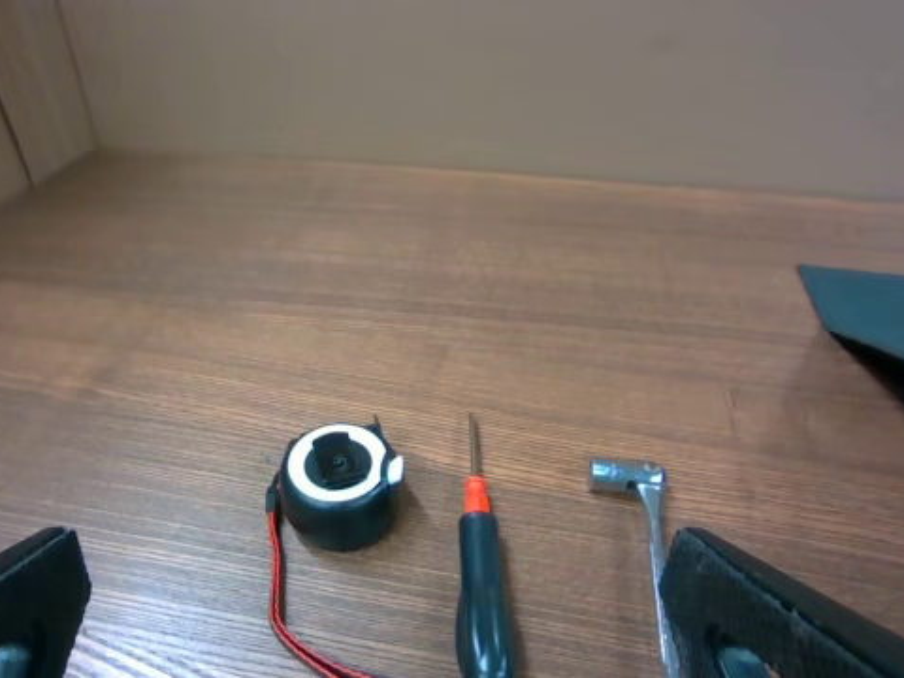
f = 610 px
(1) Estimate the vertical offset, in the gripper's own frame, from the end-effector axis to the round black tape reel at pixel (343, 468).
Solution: 9.9 centimetres down
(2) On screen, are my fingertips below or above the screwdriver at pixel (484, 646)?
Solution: above
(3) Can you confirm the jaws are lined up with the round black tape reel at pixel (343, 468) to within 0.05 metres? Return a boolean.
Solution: false
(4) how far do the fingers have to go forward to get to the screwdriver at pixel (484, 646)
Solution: 7.7 centimetres
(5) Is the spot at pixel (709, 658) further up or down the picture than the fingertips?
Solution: down
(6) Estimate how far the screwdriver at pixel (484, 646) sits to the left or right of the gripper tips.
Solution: 3.8 centimetres right
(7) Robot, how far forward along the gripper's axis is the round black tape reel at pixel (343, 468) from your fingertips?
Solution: 15.0 centimetres
